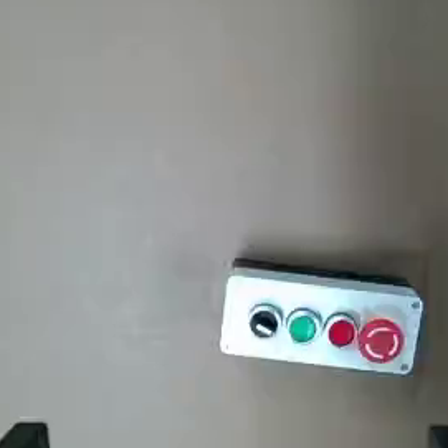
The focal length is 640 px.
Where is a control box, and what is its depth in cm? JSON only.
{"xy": [328, 318], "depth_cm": 55.2}
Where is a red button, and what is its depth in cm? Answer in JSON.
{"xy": [379, 338], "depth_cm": 53.8}
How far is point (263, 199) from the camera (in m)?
0.604
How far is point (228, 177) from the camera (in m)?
0.600
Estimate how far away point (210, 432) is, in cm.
64.5
